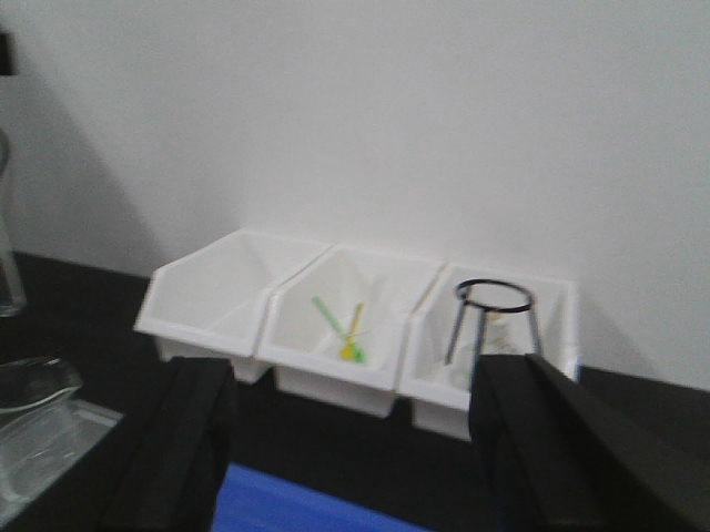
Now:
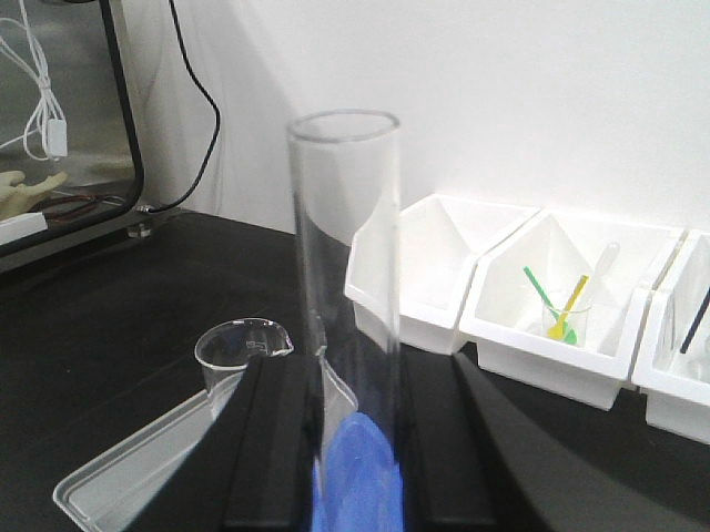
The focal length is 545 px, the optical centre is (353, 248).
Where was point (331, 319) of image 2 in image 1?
moved
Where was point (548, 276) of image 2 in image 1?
[343, 303]
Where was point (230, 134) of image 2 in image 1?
[20, 163]
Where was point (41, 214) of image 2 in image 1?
out of view
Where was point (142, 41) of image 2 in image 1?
out of view
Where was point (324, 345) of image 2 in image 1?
moved
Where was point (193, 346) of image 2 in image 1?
out of view
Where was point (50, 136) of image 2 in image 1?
out of view
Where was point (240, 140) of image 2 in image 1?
[32, 170]
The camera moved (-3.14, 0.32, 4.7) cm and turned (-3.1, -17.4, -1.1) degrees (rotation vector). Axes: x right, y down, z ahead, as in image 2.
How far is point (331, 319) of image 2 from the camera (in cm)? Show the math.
Match in image 1: it moved, so can't triangulate
Depth by eye ≈ 10.0 cm
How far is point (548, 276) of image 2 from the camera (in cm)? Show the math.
Match in image 1: (343, 303)
Lens distortion: small
With the camera's turn undone = (343, 303) rotated by (3.1, 17.4, 1.1) degrees = (512, 276)
Disparity in x = 512 - 548 = -36 px
Pixels from centre = 512 - 353 = 159 px
Depth = (focal length × move right - pixels from centre × move ahead) / disparity = (545 × (-3.14) - 159 × 4.7) / (-36) = (-1711.3 - 747.3) / (-36) = -2458.6 / (-36) = 68.3 cm
